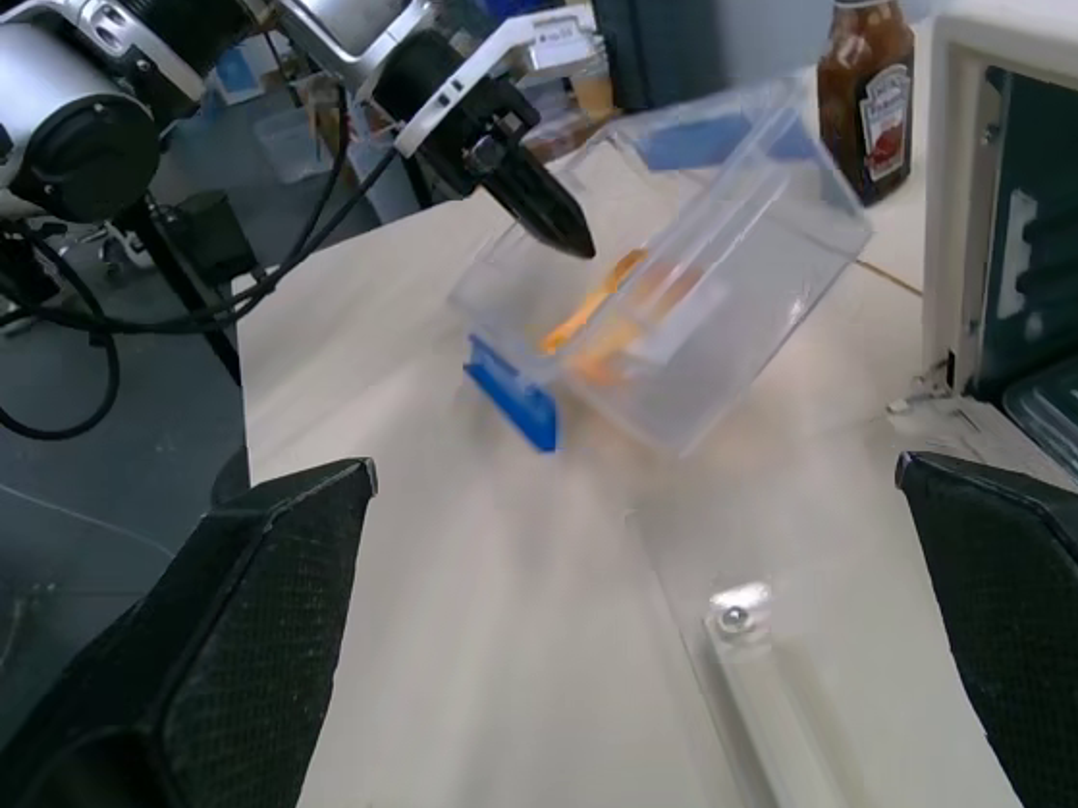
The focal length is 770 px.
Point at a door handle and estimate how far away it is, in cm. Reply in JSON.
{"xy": [770, 727], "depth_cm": 25.7}
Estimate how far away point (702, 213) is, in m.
0.302
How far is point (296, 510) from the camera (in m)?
0.078
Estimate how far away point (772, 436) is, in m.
0.375
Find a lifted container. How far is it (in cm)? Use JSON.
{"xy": [666, 311], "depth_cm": 31.4}
